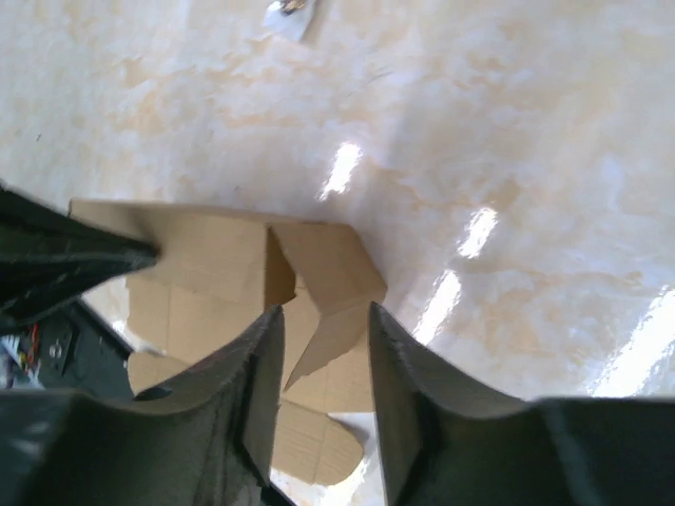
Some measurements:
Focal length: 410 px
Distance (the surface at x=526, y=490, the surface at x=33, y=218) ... 23.5 centimetres
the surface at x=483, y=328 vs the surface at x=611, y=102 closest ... The surface at x=611, y=102
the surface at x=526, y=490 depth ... 3.9 centimetres
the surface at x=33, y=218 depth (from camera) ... 20.0 centimetres
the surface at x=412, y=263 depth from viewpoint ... 26.6 centimetres
